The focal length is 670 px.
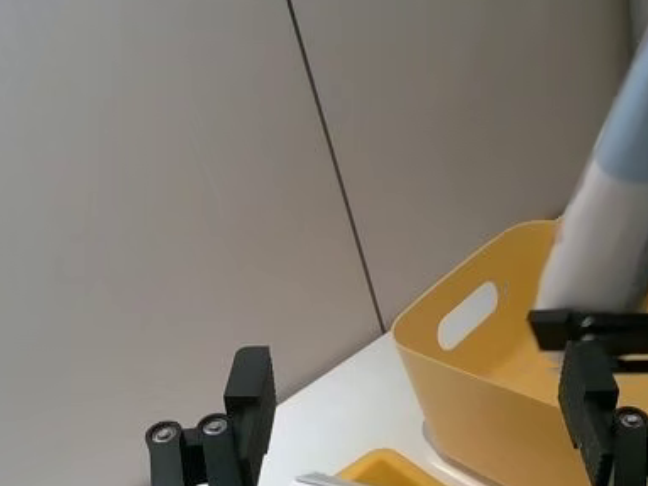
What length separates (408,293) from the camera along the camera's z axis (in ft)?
2.340

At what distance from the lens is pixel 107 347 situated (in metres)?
0.517

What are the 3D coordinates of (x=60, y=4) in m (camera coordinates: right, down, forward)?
(-0.162, -0.147, 0.440)

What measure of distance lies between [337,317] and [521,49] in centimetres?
34.3

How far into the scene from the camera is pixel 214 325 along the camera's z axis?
576mm

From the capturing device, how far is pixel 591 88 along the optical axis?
2.652ft

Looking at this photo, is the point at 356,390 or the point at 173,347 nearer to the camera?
the point at 173,347

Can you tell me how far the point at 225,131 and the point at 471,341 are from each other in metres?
0.263

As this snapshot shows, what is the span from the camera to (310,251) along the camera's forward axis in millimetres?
624

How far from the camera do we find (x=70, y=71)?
454 mm

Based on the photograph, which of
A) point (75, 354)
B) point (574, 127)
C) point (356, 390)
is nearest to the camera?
point (75, 354)

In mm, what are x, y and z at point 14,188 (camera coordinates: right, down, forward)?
(-198, -34, 452)

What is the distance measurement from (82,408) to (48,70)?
9.62 inches

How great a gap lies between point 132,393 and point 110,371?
0.030 meters

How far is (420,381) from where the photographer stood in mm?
446

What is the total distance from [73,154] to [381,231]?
0.305 m

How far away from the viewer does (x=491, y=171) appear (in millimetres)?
734

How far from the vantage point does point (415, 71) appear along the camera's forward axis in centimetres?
62.8

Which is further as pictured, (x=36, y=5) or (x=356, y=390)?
(x=356, y=390)

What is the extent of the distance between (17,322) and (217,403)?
18.8cm

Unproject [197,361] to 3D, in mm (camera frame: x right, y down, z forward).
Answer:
(-106, 101, 573)

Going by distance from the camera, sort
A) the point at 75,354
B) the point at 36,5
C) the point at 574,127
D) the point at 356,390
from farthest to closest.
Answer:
the point at 574,127
the point at 356,390
the point at 75,354
the point at 36,5

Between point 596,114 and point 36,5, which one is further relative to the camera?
point 596,114
